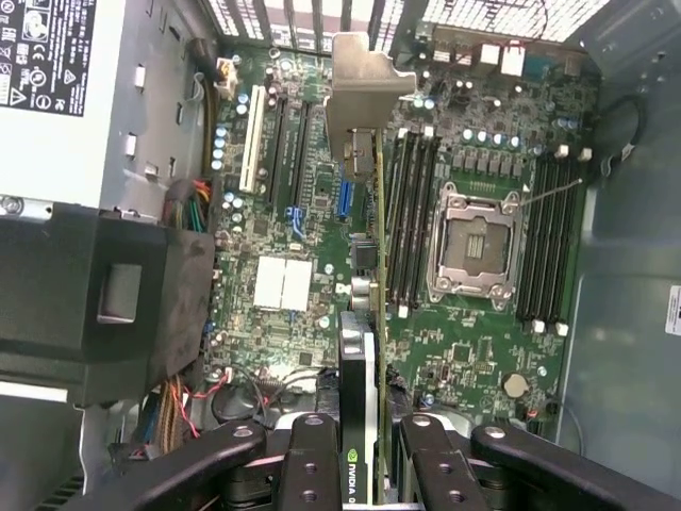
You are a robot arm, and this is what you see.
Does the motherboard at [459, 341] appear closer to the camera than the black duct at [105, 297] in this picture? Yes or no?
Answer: no
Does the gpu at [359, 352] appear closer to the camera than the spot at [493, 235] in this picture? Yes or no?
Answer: yes
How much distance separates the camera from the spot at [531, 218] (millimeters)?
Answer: 357 mm
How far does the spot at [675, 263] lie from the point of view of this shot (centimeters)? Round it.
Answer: 26 cm
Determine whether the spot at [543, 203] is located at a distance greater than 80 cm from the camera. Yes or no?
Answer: no
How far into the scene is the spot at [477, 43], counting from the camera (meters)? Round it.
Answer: 0.33 m
